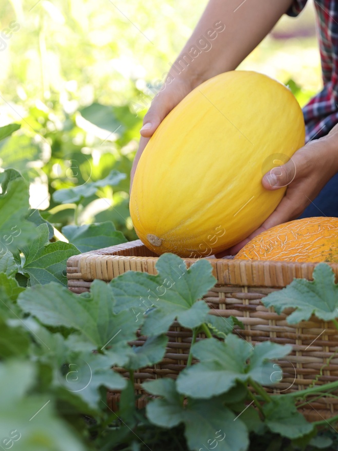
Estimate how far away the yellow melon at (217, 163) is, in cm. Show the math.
Edge pixels: (220, 73), (220, 251)
Actual size ≈ 18.0 cm
Apparent size = 251 - 73 = 178 px
Focal length ≈ 2070 px
Depth = focal length * actual size / apparent size = 2070 * 18.0 / 178 = 209.3 cm
